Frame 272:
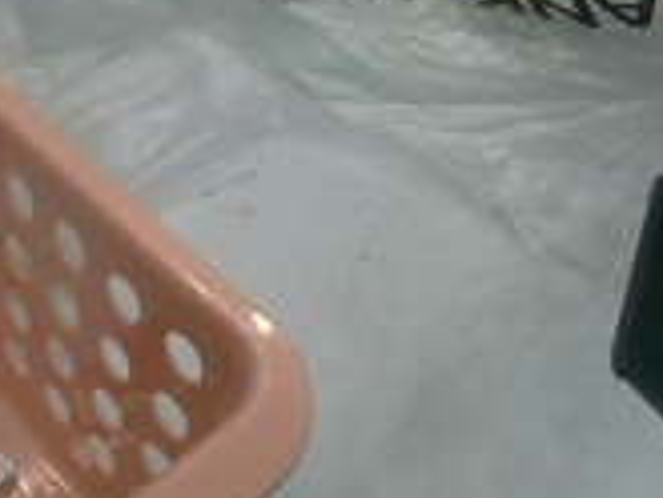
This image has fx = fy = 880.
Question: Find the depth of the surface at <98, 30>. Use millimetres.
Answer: About 308 mm.

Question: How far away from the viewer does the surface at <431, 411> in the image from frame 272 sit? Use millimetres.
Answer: Close to 227 mm.

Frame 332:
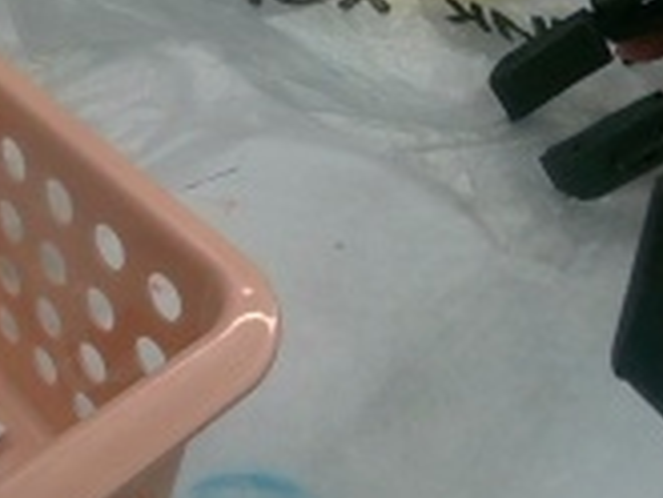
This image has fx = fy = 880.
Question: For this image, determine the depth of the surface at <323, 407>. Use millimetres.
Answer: The surface at <323, 407> sits about 224 mm away.

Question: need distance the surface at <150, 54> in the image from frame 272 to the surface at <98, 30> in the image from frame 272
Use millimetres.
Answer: roughly 23 mm

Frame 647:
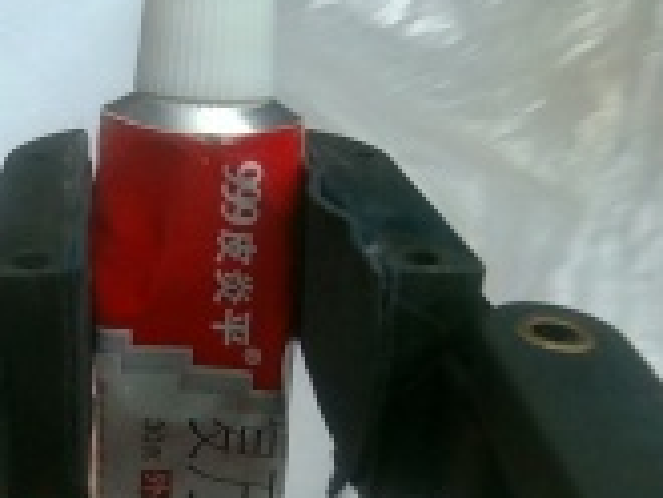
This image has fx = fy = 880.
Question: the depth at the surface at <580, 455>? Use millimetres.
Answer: 64 mm from the camera.

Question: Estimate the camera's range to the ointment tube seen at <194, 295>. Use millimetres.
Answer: It's 97 mm away.

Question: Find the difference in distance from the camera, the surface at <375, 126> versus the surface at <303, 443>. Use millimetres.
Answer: About 95 mm.

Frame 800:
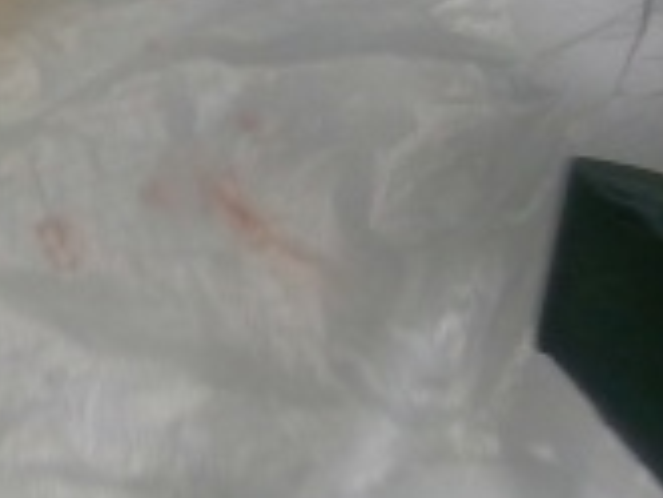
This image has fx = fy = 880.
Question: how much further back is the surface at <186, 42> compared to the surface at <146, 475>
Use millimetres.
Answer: 82 mm, approximately.

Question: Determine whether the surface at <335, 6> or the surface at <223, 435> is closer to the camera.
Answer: Going with the surface at <223, 435>.

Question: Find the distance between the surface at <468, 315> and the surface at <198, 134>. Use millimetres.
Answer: Roughly 77 mm in a straight line.

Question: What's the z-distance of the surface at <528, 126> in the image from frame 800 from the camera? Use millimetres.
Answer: About 259 mm.

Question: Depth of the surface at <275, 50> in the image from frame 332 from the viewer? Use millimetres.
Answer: Its depth is about 341 mm.

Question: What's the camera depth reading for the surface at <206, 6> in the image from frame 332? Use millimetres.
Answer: 353 mm.

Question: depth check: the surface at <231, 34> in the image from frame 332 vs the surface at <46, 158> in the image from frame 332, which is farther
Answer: The surface at <231, 34> in the image from frame 332, it's more distant.

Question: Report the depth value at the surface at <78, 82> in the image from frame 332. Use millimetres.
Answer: 300 mm.

